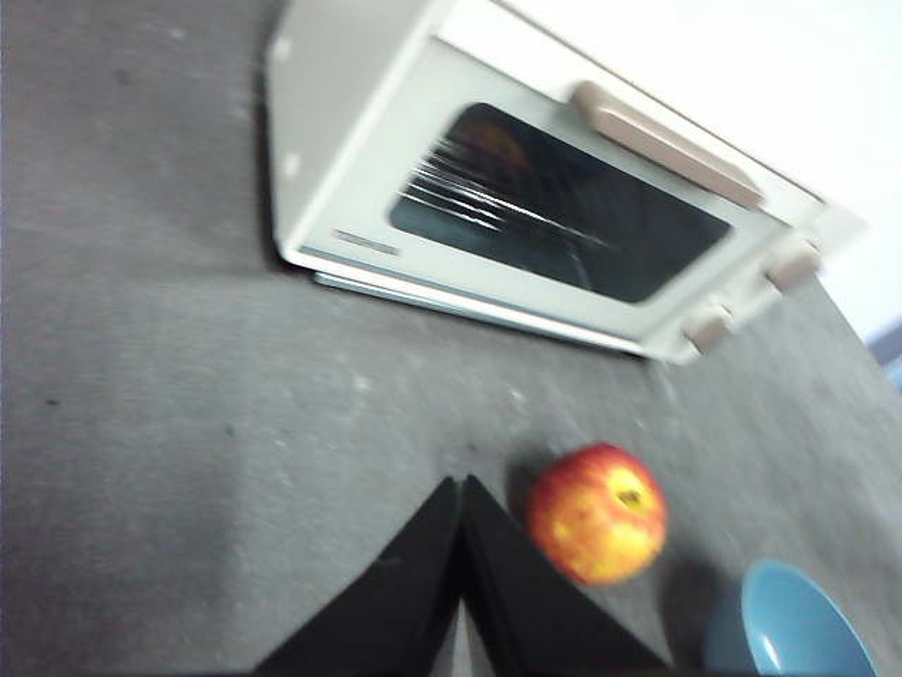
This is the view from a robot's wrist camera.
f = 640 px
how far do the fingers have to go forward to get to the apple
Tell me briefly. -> 18.1 cm ahead.
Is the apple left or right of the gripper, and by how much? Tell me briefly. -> 7.2 cm to the right or so.
